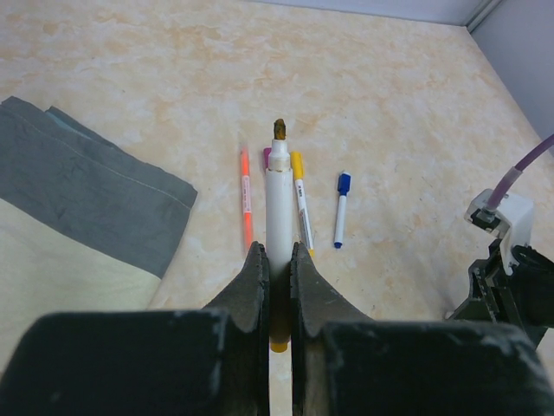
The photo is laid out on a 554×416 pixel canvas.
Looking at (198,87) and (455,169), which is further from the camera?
(455,169)

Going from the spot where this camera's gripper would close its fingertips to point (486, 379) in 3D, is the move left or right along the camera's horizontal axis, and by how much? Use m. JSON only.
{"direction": "right", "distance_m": 0.018}

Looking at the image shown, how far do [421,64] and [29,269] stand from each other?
2.291 ft

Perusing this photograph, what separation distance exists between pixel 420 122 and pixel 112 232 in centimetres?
50.3

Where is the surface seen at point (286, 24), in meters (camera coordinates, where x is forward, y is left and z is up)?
(0.565, -0.009, 0.309)

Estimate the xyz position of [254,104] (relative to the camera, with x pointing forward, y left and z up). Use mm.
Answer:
(464, 38, 143)

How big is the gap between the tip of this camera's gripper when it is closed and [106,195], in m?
0.230

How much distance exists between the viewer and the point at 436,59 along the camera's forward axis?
687 mm

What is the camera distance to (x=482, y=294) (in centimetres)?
34.2

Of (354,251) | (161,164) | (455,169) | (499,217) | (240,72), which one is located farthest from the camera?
(455,169)

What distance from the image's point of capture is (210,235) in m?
0.364

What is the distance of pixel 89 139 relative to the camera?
32.7cm

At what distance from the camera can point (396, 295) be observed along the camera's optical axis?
411mm

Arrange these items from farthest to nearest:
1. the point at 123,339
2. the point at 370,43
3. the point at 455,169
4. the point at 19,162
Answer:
the point at 370,43, the point at 455,169, the point at 19,162, the point at 123,339

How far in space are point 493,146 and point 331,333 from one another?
0.718 m

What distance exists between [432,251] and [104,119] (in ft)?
1.459

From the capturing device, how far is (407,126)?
1.834 ft

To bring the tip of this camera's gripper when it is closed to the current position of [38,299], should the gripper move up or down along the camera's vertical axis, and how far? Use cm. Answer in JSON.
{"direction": "down", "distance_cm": 5.3}

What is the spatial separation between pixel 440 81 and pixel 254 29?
37.5 centimetres

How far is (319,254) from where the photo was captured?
0.400 metres

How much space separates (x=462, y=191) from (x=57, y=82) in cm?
57.6

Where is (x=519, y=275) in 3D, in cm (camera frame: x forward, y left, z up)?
(31.5, -22.4, -6.3)

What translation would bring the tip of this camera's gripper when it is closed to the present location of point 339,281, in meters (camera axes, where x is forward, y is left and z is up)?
(0.244, -0.067, -0.065)

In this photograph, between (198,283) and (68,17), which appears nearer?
(198,283)

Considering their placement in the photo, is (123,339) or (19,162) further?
(19,162)

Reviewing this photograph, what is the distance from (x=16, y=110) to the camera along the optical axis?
0.311 meters

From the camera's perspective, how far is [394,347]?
0.032 metres
